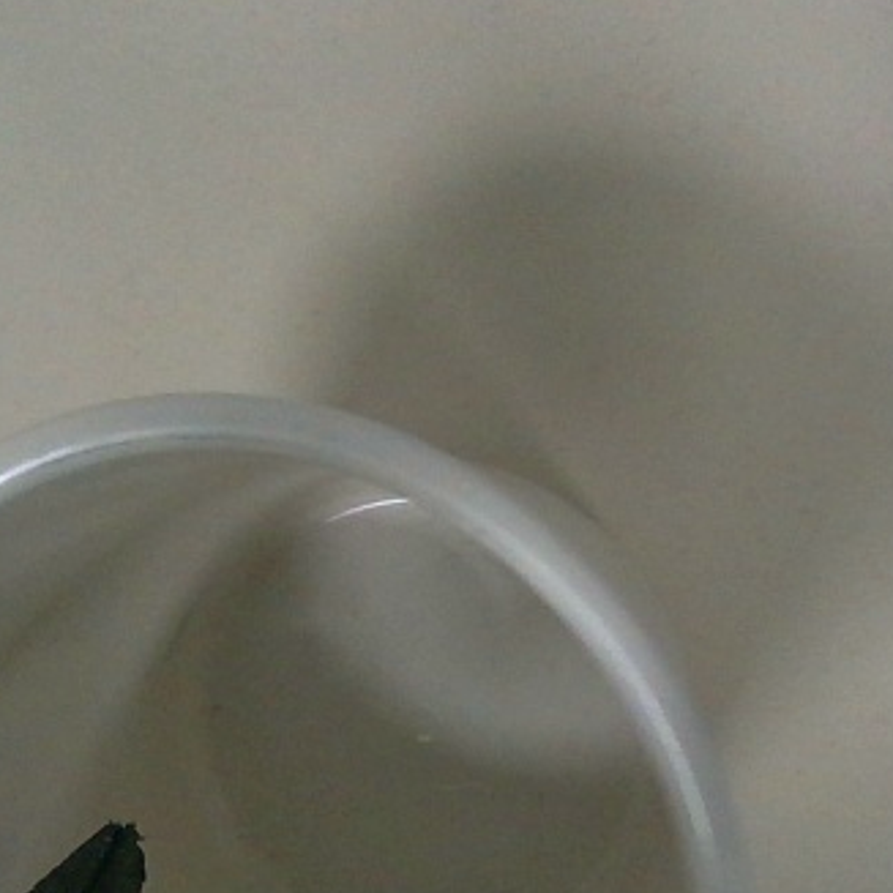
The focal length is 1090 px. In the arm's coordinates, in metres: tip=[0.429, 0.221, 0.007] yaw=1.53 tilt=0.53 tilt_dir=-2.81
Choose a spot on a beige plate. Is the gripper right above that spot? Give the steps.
Beige plate: at (872, 258)
Spot straight below the gripper: (595, 714)
Error right in the image: about 0.039 m
Error up in the image: about 0.071 m
Image right, in the arm's axes = (cos(yaw), sin(yaw)) = (cos(1.53), sin(1.53)) = (0.041, 0.999)
Image up, in the arm's axes = (-sin(yaw), cos(yaw)) = (-0.999, 0.041)
Move = error right * image right + error up * image up = 0.039 * (0.041, 0.999) + 0.071 * (-0.999, 0.041) = (-0.069, 0.042) m
Target = tip + move = (0.429, 0.221) + (-0.069, 0.042) = (0.360, 0.263) m
Distance to move = sqrt((-0.069)^2 + 0.042^2) = 0.081 m
Lined up (within 0.02 m)? 0.081 >= 0.02, so no
